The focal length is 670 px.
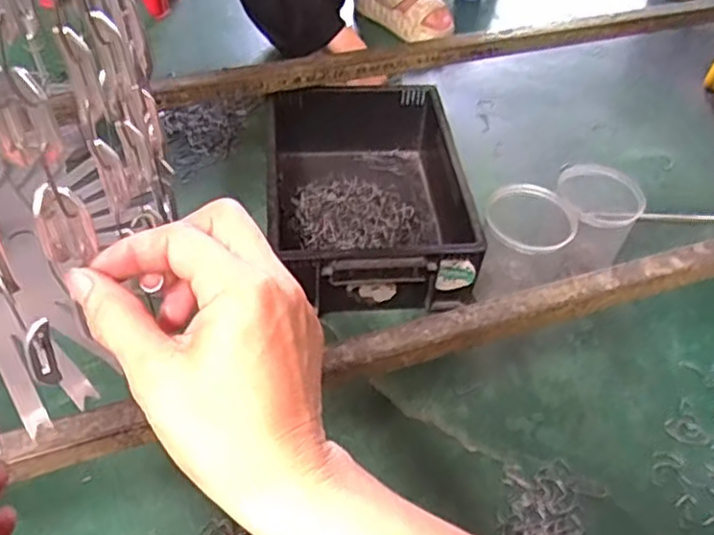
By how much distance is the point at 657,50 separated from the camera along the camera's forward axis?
48.54 inches

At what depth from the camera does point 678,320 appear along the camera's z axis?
84.2 centimetres

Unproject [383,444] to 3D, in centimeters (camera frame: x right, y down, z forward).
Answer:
(2.8, 18.5, 69.6)

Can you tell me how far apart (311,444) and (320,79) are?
0.754 meters

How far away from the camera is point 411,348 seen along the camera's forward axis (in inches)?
23.61

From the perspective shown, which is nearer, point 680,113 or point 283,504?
point 283,504

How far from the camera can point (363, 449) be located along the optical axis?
69.7cm

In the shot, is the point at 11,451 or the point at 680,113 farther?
the point at 680,113

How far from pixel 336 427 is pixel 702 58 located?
983 millimetres

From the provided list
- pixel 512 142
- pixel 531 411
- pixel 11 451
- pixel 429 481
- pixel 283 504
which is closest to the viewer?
pixel 283 504

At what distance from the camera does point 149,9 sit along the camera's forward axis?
4.211ft

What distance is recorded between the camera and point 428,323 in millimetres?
615

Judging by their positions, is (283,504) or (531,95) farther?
(531,95)

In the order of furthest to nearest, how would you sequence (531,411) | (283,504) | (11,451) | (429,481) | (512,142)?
1. (512,142)
2. (531,411)
3. (429,481)
4. (11,451)
5. (283,504)

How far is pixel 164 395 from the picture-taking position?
229 millimetres

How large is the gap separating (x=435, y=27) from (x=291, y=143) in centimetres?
45.5

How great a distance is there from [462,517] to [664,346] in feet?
1.159

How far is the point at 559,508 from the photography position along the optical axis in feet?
2.176

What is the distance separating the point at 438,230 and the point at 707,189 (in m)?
0.445

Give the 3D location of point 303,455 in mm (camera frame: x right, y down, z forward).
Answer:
(-19, 66, 233)

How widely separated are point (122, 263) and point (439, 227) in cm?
71.5

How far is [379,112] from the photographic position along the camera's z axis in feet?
3.301

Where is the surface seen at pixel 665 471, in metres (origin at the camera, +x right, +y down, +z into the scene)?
(0.325, 0.215, 0.702)
